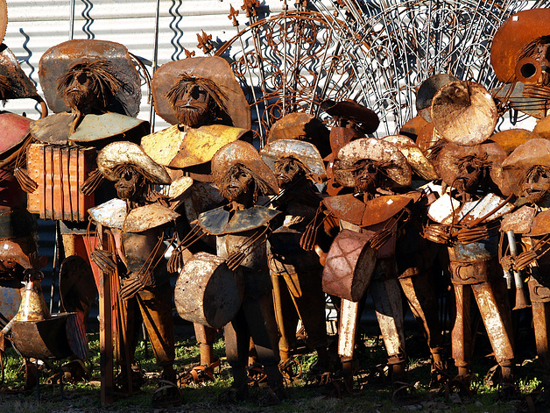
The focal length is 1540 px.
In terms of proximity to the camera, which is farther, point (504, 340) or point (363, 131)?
point (363, 131)

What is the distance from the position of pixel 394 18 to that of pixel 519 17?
251cm

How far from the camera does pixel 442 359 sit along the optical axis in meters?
12.4

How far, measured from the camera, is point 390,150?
1138 centimetres

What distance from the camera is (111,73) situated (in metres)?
13.5

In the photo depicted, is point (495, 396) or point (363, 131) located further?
point (363, 131)

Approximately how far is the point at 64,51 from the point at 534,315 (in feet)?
16.5

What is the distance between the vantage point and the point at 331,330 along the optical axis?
15.6 metres

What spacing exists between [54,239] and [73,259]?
4532 millimetres

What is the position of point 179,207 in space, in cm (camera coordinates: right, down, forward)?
(-76, 1, 1226)

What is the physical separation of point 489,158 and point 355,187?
1.06 meters

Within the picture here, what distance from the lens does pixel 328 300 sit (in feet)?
51.4

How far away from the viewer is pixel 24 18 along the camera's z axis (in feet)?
57.8

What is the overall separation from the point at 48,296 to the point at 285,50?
382 cm

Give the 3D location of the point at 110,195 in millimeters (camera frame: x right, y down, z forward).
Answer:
(-1408, -90, 13166)

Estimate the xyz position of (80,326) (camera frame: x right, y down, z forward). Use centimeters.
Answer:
(-154, 95, 1210)

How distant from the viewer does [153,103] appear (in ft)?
45.4

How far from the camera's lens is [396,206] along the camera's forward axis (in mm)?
11233

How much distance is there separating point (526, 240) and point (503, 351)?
0.92 meters

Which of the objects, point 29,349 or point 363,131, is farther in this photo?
point 363,131

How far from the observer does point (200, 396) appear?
11.9 meters
